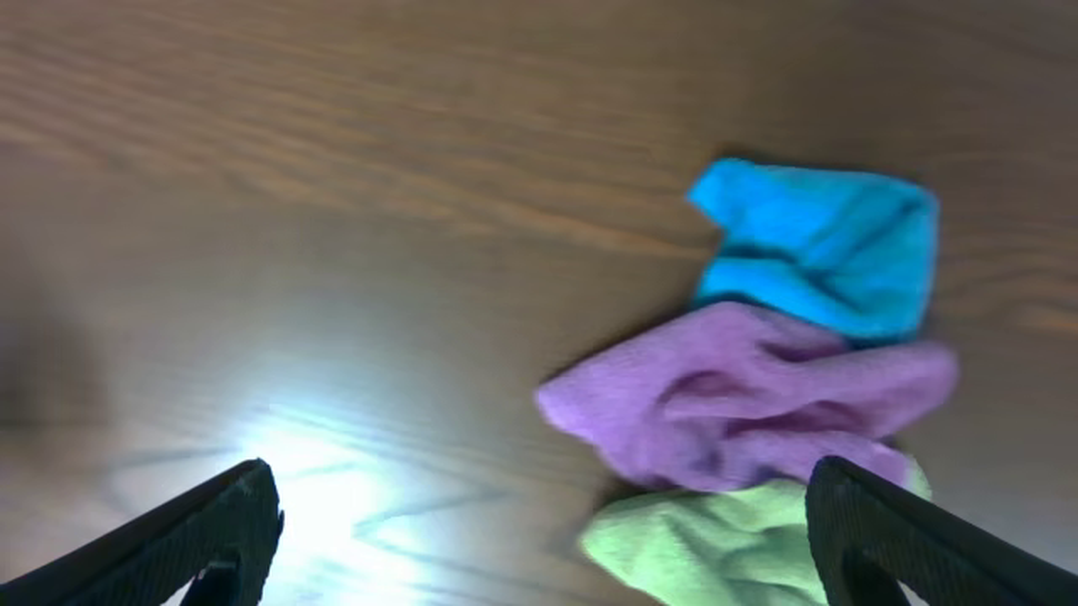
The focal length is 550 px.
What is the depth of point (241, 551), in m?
0.084
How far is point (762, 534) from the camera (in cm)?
35.9
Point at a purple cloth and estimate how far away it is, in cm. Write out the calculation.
Location: (713, 404)
Opposite edges: (536, 396), (947, 396)
Span in pixels = 947 − 536 = 411 px
Actual span ≈ 26.7 cm
Depth = focal length × actual span / span in pixels = 550 × 26.7 / 411 = 35.7 cm
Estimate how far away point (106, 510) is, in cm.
38.7
